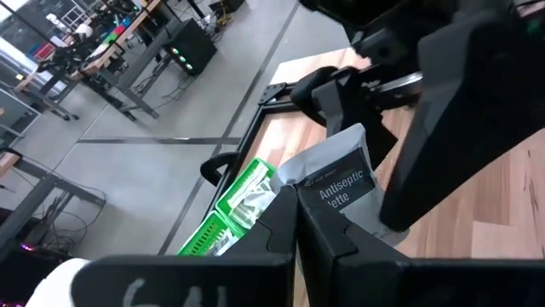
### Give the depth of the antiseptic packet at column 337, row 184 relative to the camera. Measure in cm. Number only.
10.8

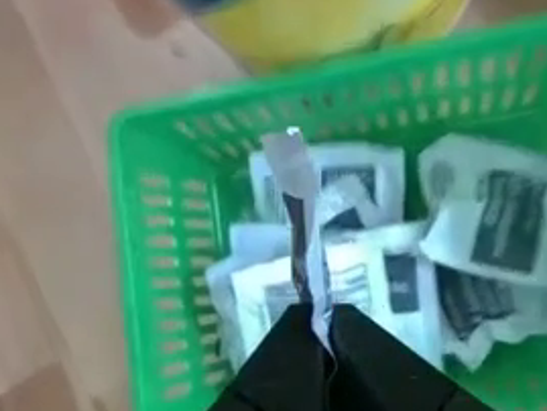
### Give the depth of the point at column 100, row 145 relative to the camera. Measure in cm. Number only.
27.3

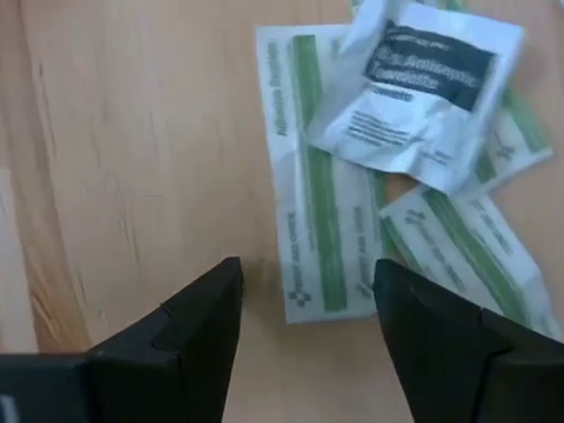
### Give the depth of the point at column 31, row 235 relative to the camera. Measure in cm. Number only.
10.5

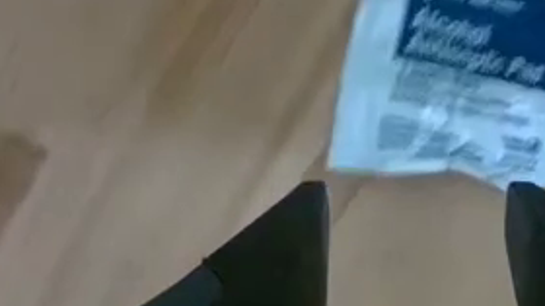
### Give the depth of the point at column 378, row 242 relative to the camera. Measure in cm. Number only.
13.3

